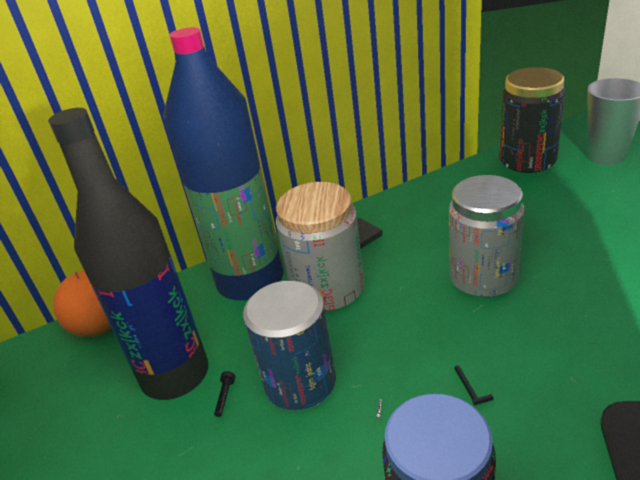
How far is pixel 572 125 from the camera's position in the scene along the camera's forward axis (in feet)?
3.143

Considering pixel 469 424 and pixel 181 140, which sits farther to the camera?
pixel 181 140

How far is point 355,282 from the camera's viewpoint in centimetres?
67.4

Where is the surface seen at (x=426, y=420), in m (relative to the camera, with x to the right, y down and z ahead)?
(0.071, 0.120, 0.392)

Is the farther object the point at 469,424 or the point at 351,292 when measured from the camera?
the point at 351,292

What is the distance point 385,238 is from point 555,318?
0.240 metres

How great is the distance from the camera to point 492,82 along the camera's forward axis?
260.9cm

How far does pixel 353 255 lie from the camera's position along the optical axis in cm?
65.4

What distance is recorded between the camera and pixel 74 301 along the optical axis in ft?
2.155

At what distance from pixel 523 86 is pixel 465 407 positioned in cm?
53.8

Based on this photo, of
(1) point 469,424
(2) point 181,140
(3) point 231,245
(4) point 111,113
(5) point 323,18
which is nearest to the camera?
(1) point 469,424

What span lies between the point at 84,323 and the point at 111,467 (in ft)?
0.574

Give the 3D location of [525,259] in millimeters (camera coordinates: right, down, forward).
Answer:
(247, 23, 711)

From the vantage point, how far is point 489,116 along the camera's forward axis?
235.3 cm

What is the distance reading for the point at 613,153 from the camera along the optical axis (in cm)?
83.7

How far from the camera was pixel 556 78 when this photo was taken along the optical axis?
2.624 feet

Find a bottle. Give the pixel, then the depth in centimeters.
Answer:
(130, 268), 51.1 centimeters

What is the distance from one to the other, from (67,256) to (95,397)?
1.666ft
